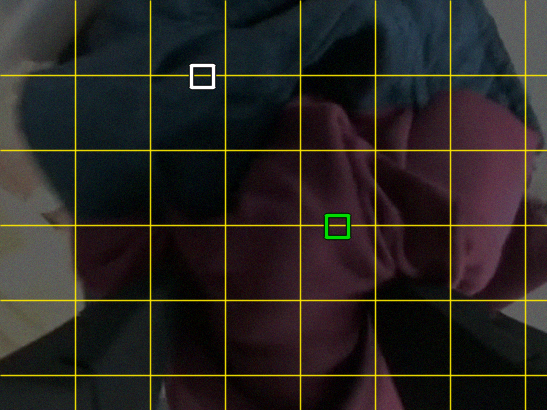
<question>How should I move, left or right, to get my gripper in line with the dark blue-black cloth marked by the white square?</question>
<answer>left</answer>
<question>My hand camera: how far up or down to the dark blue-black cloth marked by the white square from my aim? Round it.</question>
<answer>up 2 inches</answer>
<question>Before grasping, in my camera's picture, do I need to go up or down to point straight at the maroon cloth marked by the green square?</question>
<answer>up</answer>
